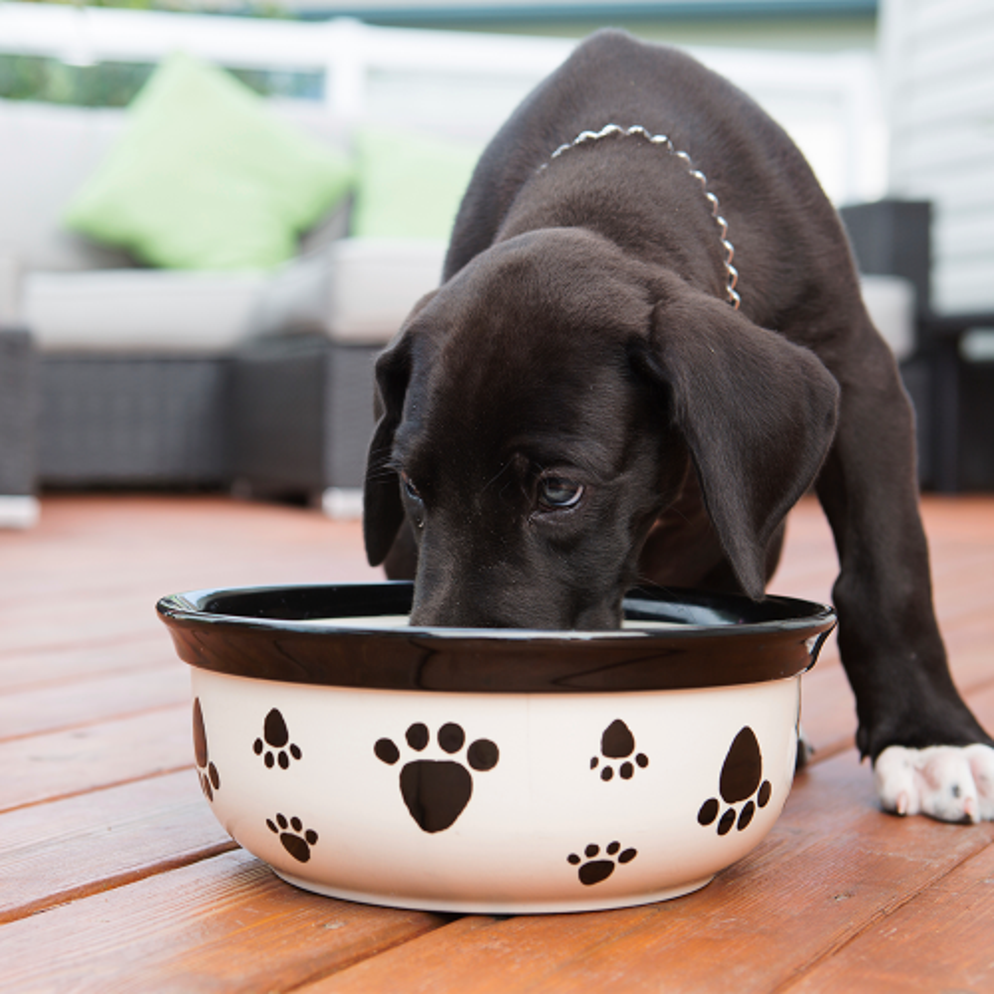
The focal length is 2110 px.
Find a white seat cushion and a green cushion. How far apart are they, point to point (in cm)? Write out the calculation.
White seat cushion: at (140, 311), depth ≈ 361.6 cm
Green cushion: at (207, 175), depth ≈ 391.6 cm
Difference across the image ≈ 28.7 cm
Depth difference = 391.6 − 361.6 = 30.0 cm
Total distance = √(difference across the image² + depth difference²) = √(28.7² + 30.0²) = 41.5 cm
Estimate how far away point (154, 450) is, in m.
3.688
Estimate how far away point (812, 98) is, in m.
5.183
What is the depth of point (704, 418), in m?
1.183
